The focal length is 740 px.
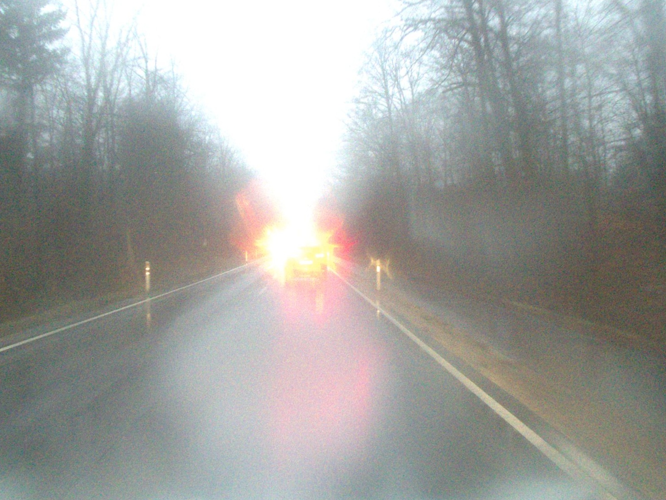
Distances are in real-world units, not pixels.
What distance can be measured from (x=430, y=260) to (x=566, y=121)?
25.8m

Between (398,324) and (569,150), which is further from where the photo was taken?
(569,150)

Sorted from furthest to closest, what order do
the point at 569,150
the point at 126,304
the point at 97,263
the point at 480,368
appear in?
the point at 97,263 > the point at 569,150 > the point at 126,304 > the point at 480,368

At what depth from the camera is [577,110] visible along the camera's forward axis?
2416 cm

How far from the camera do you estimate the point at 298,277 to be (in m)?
29.5

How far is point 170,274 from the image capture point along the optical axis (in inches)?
1056

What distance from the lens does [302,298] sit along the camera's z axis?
96.7 ft

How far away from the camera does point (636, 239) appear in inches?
754

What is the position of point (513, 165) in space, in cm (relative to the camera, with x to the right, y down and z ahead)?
(846, -376, 3472)

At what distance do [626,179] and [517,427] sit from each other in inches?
628

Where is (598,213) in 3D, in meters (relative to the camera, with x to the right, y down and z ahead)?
(8.83, -1.14, 24.72)

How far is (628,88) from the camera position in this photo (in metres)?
20.3

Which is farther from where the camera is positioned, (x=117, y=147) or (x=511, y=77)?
(x=117, y=147)

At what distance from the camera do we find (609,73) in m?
19.1

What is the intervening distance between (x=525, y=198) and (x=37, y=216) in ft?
70.3

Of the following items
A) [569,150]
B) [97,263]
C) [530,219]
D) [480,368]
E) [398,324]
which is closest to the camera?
[480,368]

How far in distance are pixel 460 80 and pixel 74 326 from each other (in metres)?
25.0

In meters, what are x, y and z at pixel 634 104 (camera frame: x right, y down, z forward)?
(8.25, -3.78, 20.31)

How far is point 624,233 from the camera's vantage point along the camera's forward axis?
993 inches

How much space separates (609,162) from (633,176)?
4.07m

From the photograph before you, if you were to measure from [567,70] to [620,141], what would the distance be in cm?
403

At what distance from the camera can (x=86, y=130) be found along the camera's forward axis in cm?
4260

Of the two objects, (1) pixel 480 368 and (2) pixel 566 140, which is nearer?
(1) pixel 480 368
